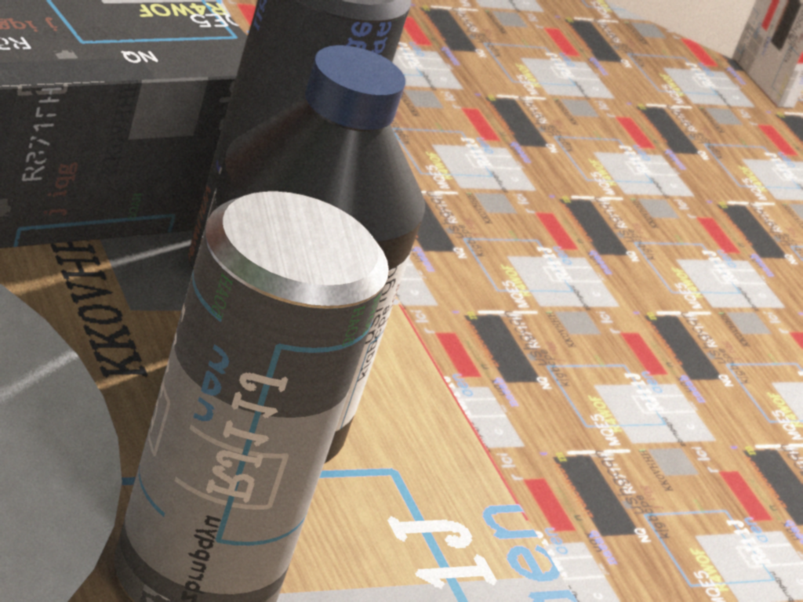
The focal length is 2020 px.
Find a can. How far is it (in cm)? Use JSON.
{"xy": [249, 400], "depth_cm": 56.6}
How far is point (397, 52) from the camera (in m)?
2.946
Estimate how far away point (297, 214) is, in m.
0.576
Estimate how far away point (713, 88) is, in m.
3.157
